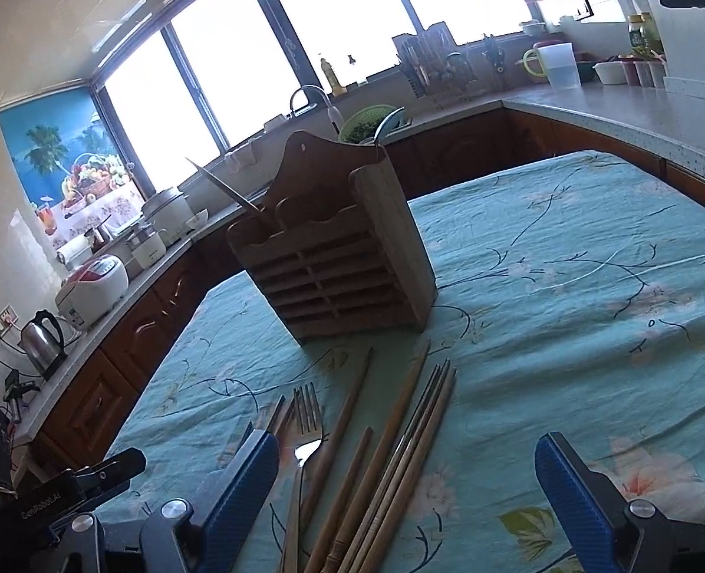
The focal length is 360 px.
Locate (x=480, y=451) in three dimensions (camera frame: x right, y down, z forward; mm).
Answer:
(64, 84, 163)

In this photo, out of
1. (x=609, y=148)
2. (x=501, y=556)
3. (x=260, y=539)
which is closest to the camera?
(x=501, y=556)

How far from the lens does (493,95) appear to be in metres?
1.18

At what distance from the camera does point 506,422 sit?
0.17 m

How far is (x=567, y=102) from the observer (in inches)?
24.36

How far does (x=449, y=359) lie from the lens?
23.3 centimetres

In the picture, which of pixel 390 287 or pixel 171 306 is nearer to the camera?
pixel 390 287

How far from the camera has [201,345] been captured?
0.48m

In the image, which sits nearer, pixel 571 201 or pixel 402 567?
pixel 402 567

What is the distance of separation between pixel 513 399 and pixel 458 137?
1.14 m

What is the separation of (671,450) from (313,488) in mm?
195

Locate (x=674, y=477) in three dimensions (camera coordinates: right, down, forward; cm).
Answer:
(13.6, 7.8, 9.2)

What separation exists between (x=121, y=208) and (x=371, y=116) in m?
1.55

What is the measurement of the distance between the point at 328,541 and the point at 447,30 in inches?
69.30

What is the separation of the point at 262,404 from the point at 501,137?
1.15 m

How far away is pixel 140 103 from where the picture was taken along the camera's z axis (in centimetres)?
178.3

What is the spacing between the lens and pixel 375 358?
27.4 centimetres

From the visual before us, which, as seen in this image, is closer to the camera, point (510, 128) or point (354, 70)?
point (510, 128)

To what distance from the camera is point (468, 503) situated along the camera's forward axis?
14.1 centimetres

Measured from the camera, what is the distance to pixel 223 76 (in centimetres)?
169.6

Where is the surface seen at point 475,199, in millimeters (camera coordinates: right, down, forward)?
(158, -118, 450)

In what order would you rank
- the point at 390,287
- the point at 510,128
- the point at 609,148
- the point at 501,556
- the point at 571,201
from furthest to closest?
the point at 510,128 > the point at 609,148 > the point at 571,201 > the point at 390,287 > the point at 501,556

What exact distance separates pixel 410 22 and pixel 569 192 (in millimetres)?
1607
